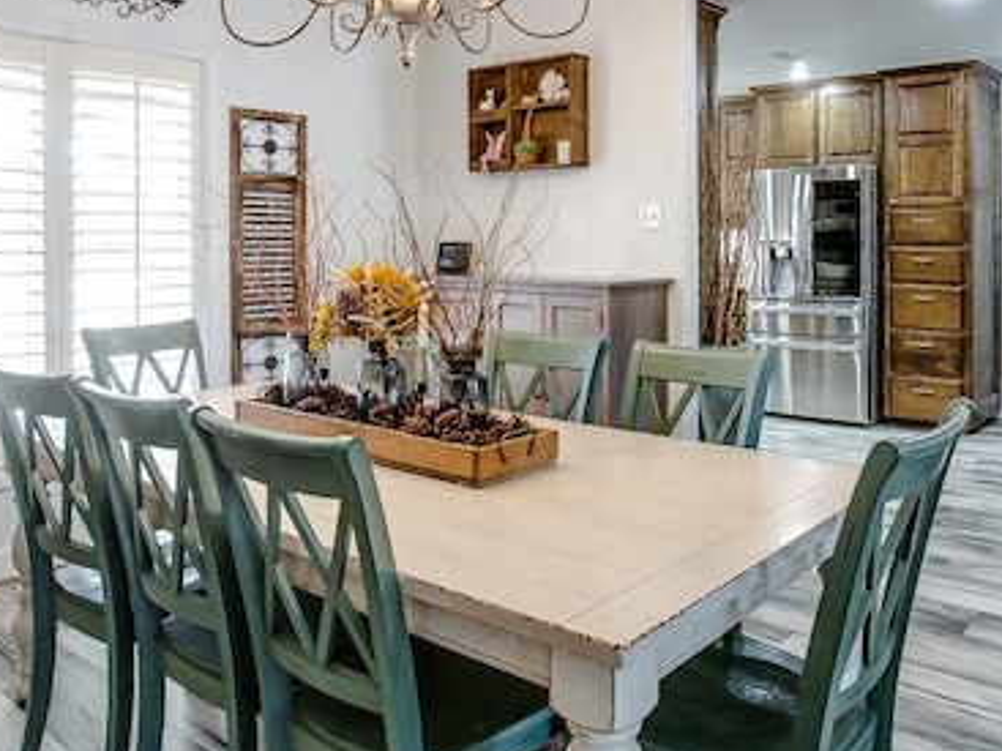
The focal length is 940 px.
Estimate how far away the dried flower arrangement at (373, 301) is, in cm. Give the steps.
Edges: (313, 310), (421, 310)
Physical size ≈ 23.9 cm
Apparent size = 421 − 313 = 108 px
Distance = focal length × physical size ÷ apparent size = 940 × 23.9 ÷ 108 = 208.0 cm
